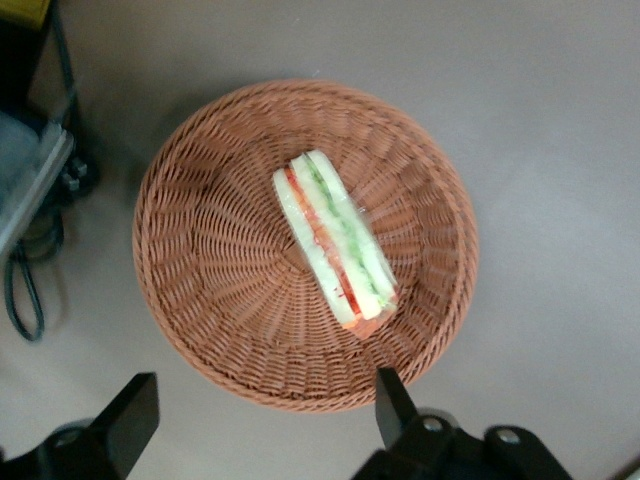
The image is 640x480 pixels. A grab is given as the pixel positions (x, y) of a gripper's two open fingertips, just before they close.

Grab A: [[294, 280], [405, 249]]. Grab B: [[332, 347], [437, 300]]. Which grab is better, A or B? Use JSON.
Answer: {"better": "A", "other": "off_balance"}

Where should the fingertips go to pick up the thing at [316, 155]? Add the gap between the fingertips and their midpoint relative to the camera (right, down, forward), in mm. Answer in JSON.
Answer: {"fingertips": [[293, 287], [399, 231]], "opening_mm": 86, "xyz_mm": [15, 11, 274]}

